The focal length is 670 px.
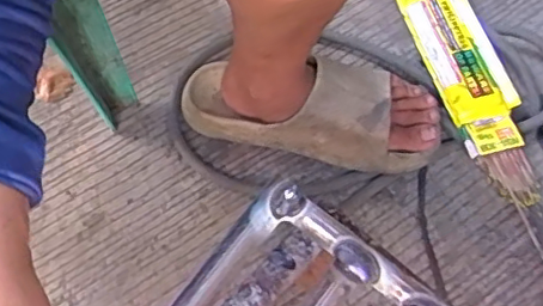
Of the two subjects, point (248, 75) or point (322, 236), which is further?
point (248, 75)

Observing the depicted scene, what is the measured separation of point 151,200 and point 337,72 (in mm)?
257

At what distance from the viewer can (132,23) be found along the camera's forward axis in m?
0.884

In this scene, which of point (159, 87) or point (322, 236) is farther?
point (159, 87)

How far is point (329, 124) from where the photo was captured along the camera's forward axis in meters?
0.739

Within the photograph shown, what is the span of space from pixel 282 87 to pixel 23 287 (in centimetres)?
44.2

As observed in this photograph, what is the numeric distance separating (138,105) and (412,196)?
0.344m

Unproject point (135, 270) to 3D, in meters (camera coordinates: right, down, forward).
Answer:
(-0.149, 0.129, 0.739)

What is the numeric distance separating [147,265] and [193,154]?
13.8cm

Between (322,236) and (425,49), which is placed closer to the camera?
(322,236)

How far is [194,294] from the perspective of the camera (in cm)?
40.8

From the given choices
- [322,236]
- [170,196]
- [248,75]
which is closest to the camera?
[322,236]

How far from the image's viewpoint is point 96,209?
0.765 metres

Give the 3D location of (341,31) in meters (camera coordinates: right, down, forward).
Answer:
(0.090, -0.158, 0.871)

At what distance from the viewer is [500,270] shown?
2.474 feet

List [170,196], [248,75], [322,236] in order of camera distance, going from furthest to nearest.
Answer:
[170,196], [248,75], [322,236]

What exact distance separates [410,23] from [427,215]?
0.786 ft

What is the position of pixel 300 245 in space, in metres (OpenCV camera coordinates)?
(0.019, 0.061, 0.451)

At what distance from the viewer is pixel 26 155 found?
352mm

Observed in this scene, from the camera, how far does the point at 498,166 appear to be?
0.745m

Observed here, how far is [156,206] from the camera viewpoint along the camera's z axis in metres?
0.769

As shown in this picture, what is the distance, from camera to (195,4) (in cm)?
90.0

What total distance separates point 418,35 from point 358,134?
175 mm
